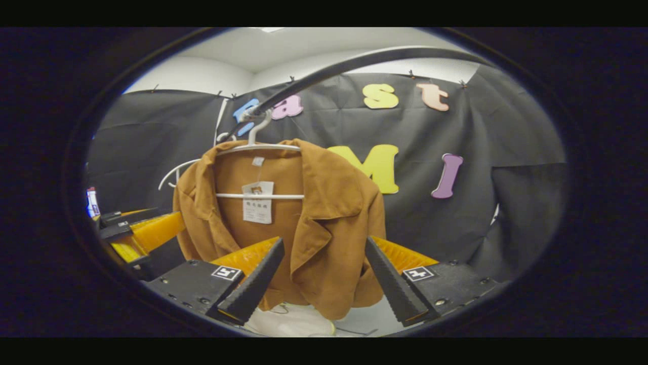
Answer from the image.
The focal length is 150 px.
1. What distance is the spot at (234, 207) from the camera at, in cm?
It's roughly 24.2 cm from the lens.
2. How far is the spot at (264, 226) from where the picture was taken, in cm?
The camera is 25.0 cm from the spot at (264, 226).
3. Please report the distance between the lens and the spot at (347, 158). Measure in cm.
The spot at (347, 158) sits about 72.0 cm away.
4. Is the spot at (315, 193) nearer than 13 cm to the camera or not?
nope
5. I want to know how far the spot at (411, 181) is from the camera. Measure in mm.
Around 626 mm.
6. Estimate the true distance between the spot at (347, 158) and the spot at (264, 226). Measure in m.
Looks like 0.579 m.
